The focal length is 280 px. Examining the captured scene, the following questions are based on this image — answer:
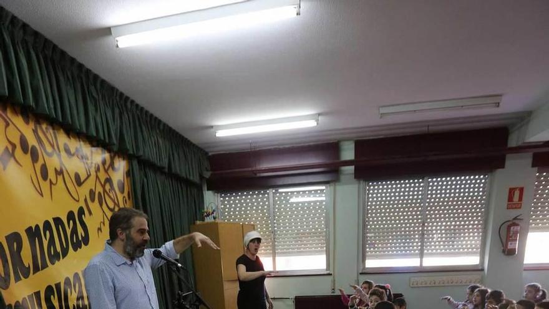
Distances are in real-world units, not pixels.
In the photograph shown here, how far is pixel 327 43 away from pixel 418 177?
3.10 metres

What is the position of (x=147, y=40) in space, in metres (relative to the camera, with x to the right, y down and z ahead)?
(-0.78, -0.70, 1.74)

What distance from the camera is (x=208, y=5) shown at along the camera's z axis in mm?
1549

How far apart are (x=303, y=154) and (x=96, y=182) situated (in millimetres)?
2759

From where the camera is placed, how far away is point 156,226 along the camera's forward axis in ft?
9.59

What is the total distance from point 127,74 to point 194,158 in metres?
1.93

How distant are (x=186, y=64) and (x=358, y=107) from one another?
1890 millimetres

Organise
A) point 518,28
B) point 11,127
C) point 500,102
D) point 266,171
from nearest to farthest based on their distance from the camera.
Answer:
point 11,127, point 518,28, point 500,102, point 266,171

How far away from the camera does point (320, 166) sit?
4.15 m

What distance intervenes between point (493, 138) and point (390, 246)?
2091mm

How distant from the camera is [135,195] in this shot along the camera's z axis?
2660 millimetres

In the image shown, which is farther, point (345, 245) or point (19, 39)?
point (345, 245)

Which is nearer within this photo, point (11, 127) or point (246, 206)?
point (11, 127)

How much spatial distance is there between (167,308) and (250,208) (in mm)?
1987

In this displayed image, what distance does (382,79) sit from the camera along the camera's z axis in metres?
2.51

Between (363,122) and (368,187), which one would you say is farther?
(368,187)

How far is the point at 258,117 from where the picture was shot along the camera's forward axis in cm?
329

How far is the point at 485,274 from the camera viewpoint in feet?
13.4

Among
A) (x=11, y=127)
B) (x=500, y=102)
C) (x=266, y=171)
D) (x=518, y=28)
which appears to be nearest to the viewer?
(x=11, y=127)

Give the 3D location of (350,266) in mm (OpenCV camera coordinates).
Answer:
(1153, 1694, 4293)

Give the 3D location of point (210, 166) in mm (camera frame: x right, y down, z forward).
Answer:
(-1005, 186, 4473)

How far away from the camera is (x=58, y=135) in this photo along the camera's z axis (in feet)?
6.14

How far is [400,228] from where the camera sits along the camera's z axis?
439 centimetres
